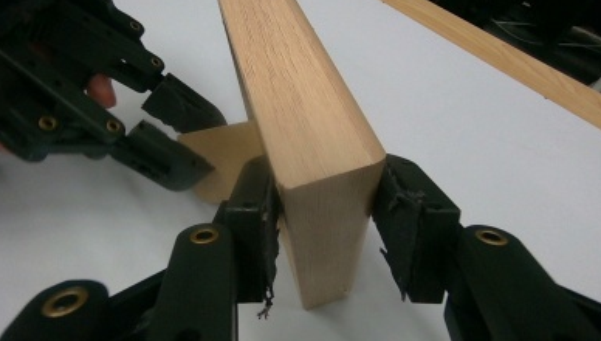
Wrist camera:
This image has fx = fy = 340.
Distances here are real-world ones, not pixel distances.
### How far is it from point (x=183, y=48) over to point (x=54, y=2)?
16.5 centimetres

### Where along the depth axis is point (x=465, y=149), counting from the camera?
25.4 centimetres

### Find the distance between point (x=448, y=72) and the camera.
31.3 centimetres

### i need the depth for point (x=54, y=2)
13.8 centimetres

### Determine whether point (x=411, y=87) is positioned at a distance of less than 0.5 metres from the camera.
yes

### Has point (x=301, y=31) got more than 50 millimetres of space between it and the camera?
yes

